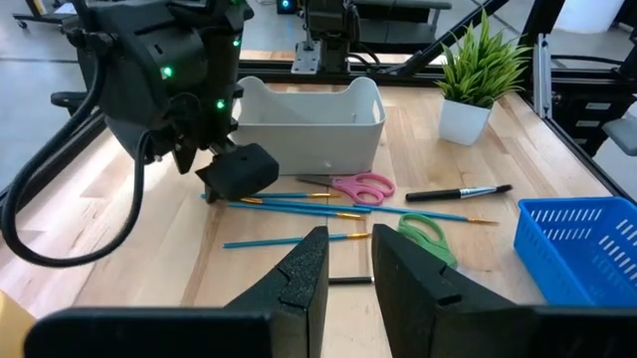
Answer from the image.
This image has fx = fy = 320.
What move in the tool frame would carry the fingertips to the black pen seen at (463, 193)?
right by 6.5 inches / down by 3.6 inches / forward by 10.7 inches
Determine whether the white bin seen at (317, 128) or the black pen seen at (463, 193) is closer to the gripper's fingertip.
white bin
